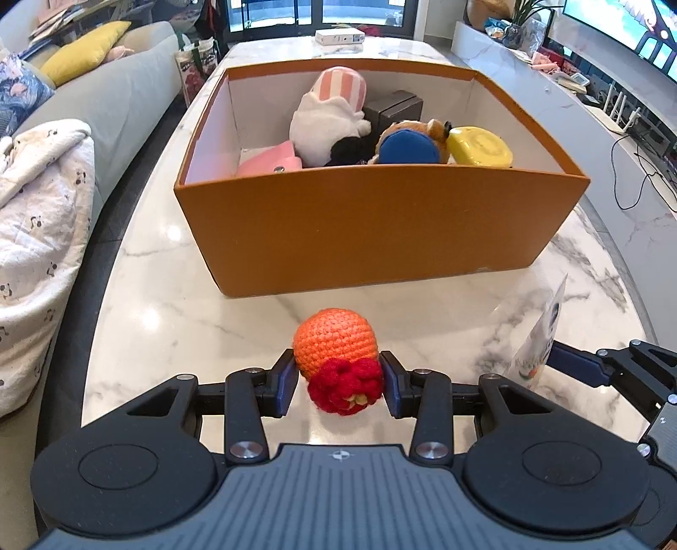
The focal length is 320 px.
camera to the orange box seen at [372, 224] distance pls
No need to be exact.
8 inches
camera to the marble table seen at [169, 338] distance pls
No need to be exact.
9 inches
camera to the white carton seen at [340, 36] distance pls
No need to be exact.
25 inches
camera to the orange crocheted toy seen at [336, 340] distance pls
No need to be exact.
5 inches
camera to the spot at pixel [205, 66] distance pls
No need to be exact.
42 inches
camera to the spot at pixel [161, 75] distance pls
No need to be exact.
35 inches
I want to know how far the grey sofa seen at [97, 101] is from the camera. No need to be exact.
24 inches
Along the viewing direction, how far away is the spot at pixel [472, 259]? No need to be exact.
10 inches
